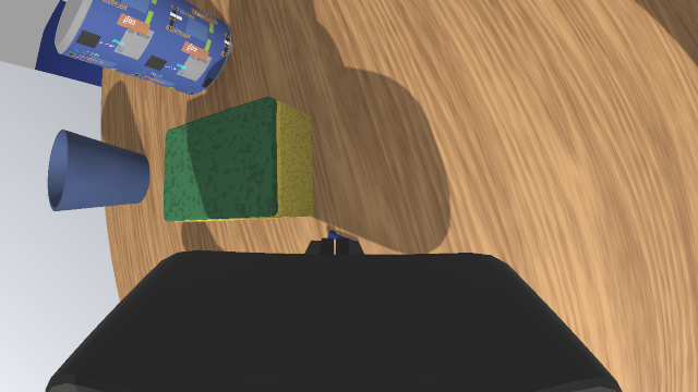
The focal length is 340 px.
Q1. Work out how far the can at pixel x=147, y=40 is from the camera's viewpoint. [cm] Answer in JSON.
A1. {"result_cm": 17.2}

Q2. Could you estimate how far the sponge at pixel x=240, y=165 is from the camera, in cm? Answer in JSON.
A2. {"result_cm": 16.8}

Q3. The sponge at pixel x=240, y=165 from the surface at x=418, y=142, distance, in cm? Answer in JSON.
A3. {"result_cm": 9.1}

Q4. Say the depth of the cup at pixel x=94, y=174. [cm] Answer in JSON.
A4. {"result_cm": 21.6}

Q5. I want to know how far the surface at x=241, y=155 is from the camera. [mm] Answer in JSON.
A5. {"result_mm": 168}

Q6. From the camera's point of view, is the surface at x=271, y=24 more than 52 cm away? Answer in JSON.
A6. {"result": false}

